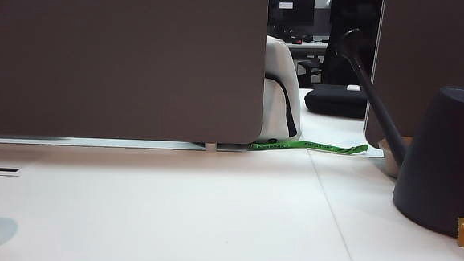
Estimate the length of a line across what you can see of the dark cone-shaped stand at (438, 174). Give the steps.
Actual span: about 18.1 cm
Opposite edges: (438, 91), (438, 232)
Span in pixels = 232 - 91 = 141 px
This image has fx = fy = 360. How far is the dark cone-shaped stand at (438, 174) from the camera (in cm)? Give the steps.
Depth = focal length * actual span / span in pixels = 360 * 18.1 / 141 = 46.2 cm
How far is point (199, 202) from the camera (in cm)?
53.2
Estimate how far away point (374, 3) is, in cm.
271.9
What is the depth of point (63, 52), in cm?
67.0
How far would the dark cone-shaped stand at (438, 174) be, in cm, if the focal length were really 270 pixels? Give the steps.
Depth = focal length * actual span / span in pixels = 270 * 18.1 / 141 = 34.7 cm
